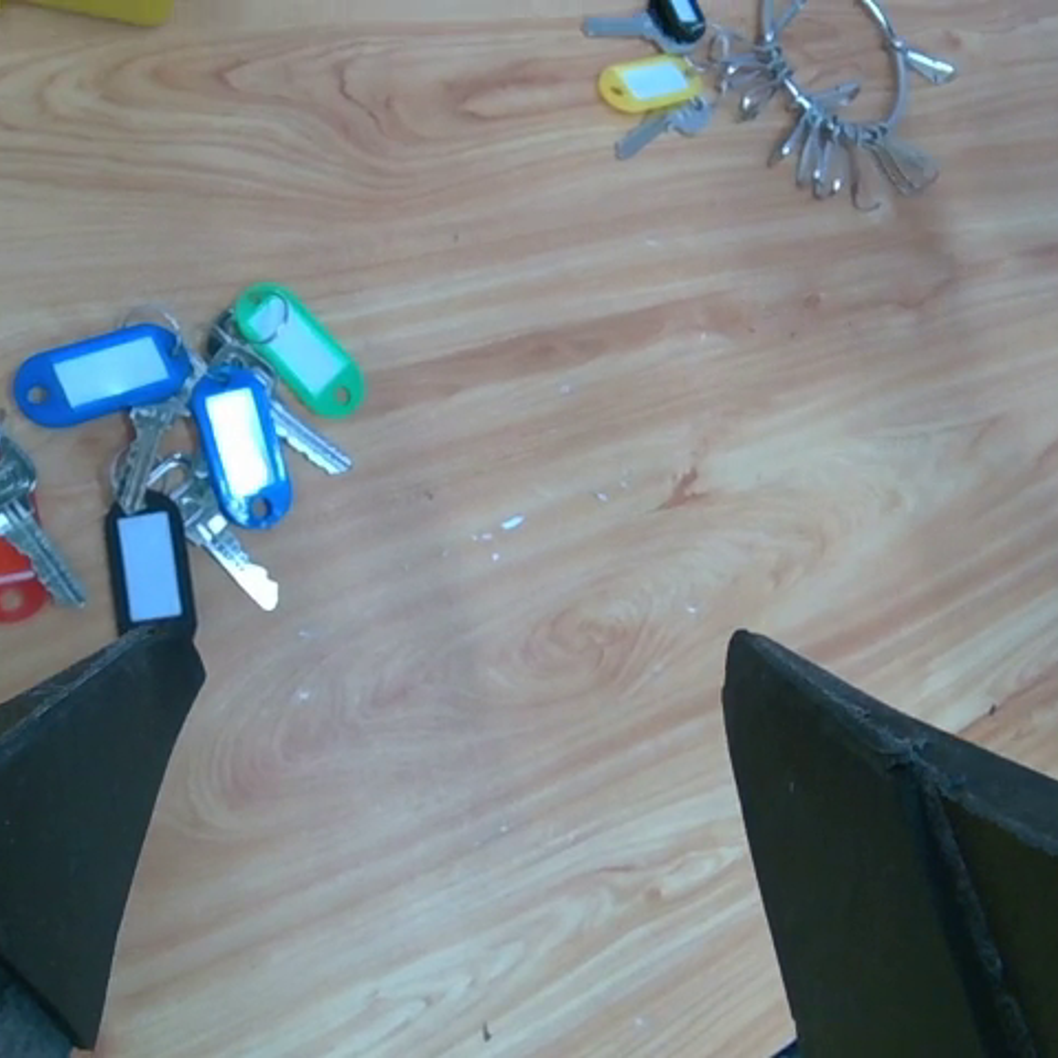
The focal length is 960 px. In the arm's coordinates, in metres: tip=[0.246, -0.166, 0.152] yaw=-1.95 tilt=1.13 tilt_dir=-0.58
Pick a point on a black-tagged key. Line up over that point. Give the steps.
Black-tagged key: at (148, 563)
Spot straight below the gripper: (252, 682)
Error right in the image ≈ -0.032 m
Error up in the image ≈ 0.031 m
Image right, in the arm's axes = (cos(yaw), sin(yaw)) = (cos(-1.95), sin(-1.95)) = (-0.370, -0.929)
Image up, in the arm's axes = (-sin(yaw), cos(yaw)) = (0.929, -0.370)
Move = error right × image right + error up × image up = -0.032 × (-0.370, -0.929) + 0.031 × (0.929, -0.370) = (0.041, 0.018) m
New position = tip + move = (0.246, -0.166) + (0.041, 0.018) = (0.287, -0.148) m
Distance to move = √(0.041² + 0.018²) = 0.045 m
Already lined up (within 0.02 m)? 0.045 ≥ 0.02, so no
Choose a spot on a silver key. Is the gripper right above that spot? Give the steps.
Silver key: at (208, 527)
Spot straight below the gripper: (252, 682)
Error right in the image ≈ -0.016 m
Error up in the image ≈ 0.044 m
Image right, in the arm's axes = (cos(yaw), sin(yaw)) = (cos(-1.95), sin(-1.95)) = (-0.370, -0.929)
Image up, in the arm's axes = (-sin(yaw), cos(yaw)) = (0.929, -0.370)
Move = error right × image right + error up × image up = -0.016 × (-0.370, -0.929) + 0.044 × (0.929, -0.370) = (0.047, -0.001) m
New position = tip + move = (0.246, -0.166) + (0.047, -0.001) = (0.293, -0.167) m
Distance to move = √(0.047² + (-0.001)²) = 0.047 m
Lined up (within 0.02 m)? 0.047 ≥ 0.02, so no
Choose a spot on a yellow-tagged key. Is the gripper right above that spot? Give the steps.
Yellow-tagged key: at (655, 82)
Spot straight below the gripper: (252, 682)
Error right in the image ≈ 0.143 m
Error up in the image ≈ 0.235 m
Image right, in the arm's axes = (cos(yaw), sin(yaw)) = (cos(-1.95), sin(-1.95)) = (-0.370, -0.929)
Image up, in the arm's axes = (-sin(yaw), cos(yaw)) = (0.929, -0.370)
Move = error right × image right + error up × image up = 0.143 × (-0.370, -0.929) + 0.235 × (0.929, -0.370) = (0.165, -0.220) m
New position = tip + move = (0.246, -0.166) + (0.165, -0.220) = (0.411, -0.386) m
Distance to move = √(0.165² + (-0.220)²) = 0.275 m
Lined up (within 0.02 m)? 0.275 ≥ 0.02, so no
